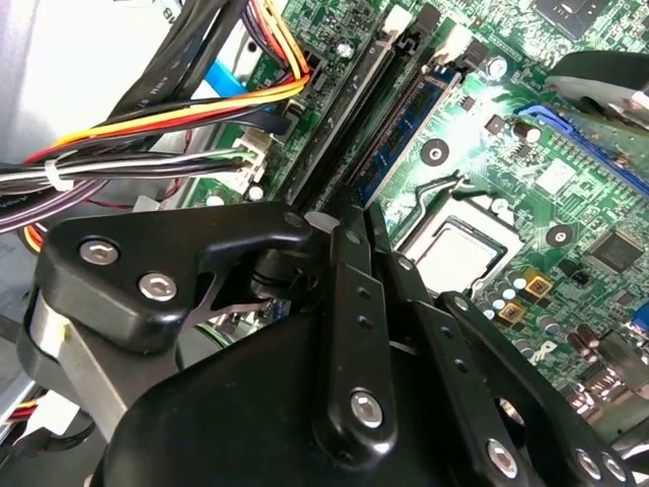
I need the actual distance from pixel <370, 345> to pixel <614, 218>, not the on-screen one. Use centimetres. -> Around 16.5 centimetres
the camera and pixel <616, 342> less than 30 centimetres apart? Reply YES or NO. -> YES
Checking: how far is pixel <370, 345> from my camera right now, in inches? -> Around 3.2 inches
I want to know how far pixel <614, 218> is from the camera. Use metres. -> Around 0.183 metres
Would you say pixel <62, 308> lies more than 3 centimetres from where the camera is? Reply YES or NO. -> YES
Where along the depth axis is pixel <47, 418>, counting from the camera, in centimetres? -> Around 12.9 centimetres
